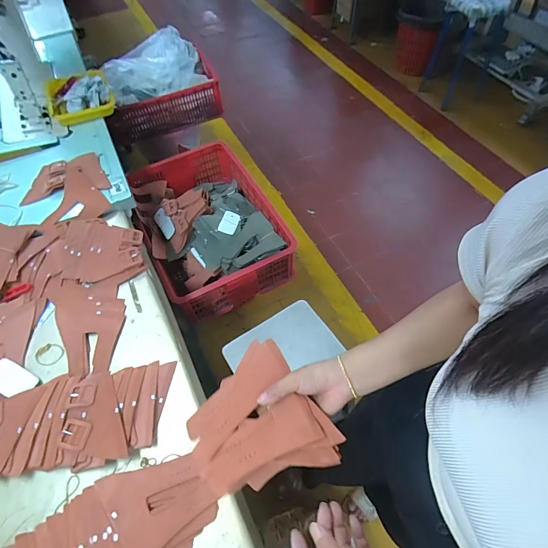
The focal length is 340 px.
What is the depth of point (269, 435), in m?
0.436
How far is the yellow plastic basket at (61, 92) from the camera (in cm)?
109.7
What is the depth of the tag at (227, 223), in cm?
110.2
